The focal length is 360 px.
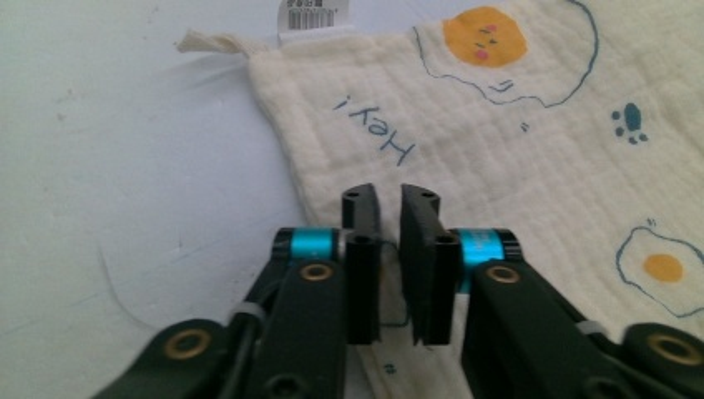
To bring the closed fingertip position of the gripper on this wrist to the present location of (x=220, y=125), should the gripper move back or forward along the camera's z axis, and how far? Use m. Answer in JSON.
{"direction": "forward", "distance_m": 0.019}

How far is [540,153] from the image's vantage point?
11.7 cm

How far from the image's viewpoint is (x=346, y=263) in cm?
7.3

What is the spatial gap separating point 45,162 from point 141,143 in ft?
0.105

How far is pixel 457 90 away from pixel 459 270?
78mm

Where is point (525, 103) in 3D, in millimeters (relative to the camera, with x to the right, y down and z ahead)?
(63, -35, 130)

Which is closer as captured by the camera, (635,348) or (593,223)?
(635,348)

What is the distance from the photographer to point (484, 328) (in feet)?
0.218

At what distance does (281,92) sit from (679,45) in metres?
0.171

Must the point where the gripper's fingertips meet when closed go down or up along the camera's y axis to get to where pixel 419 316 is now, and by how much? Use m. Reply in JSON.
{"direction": "down", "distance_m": 0.019}

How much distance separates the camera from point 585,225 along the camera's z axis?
102 millimetres

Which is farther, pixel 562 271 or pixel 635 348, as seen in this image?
pixel 562 271

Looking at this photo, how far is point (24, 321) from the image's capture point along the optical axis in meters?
0.101

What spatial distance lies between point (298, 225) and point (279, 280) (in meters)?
0.032

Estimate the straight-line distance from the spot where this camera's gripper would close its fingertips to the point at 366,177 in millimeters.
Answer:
17

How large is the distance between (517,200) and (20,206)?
6.14 inches

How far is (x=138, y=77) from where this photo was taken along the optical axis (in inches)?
5.56

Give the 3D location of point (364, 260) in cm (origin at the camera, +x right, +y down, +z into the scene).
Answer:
(0.2, 1.2, 7.2)

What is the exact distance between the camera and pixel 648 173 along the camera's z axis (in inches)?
4.60

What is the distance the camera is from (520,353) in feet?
0.169

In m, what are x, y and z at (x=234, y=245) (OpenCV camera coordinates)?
(-0.037, 0.014, 0.113)

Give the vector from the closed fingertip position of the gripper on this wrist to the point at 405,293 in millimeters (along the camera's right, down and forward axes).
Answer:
(4, 16, -25)

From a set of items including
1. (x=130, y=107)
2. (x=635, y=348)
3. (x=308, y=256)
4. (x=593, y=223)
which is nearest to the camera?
(x=635, y=348)

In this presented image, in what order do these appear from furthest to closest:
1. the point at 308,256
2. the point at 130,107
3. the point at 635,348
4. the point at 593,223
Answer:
the point at 130,107, the point at 593,223, the point at 308,256, the point at 635,348

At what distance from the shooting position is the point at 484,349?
67mm

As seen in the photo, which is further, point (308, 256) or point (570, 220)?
point (570, 220)

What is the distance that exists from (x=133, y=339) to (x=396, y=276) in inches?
2.96
